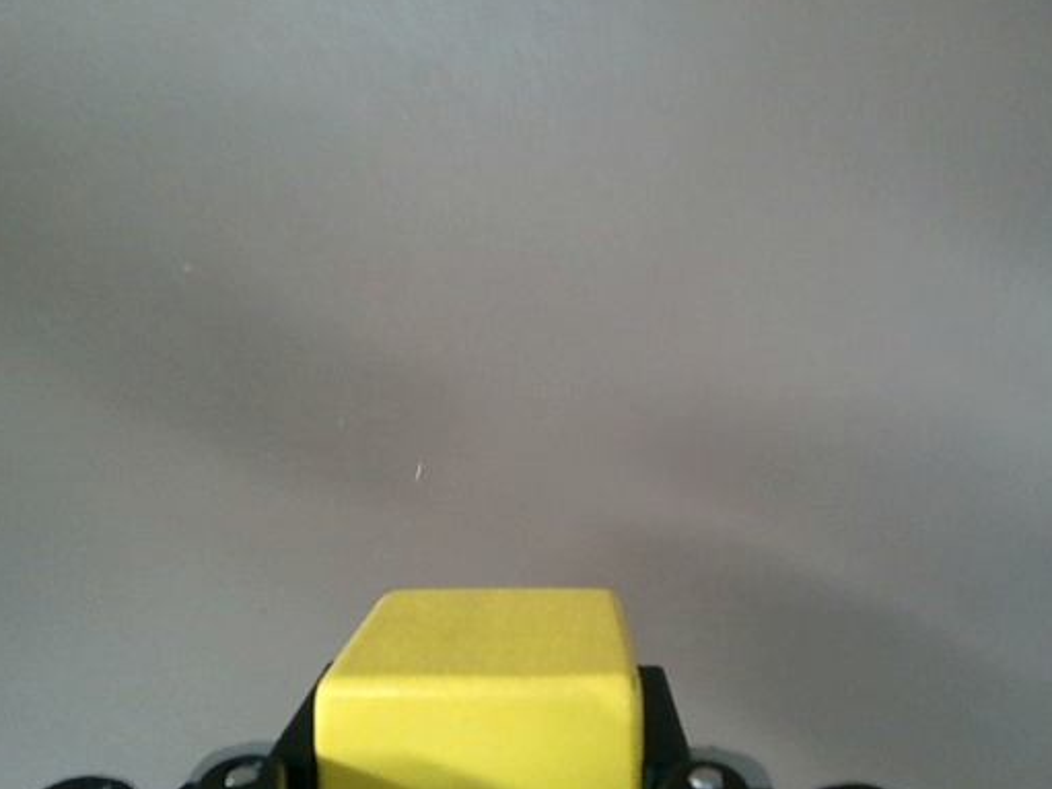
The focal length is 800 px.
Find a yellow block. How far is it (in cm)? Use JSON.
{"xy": [480, 713], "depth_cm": 12.3}
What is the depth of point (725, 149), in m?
0.292
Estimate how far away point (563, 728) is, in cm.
12.3
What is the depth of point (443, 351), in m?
0.327
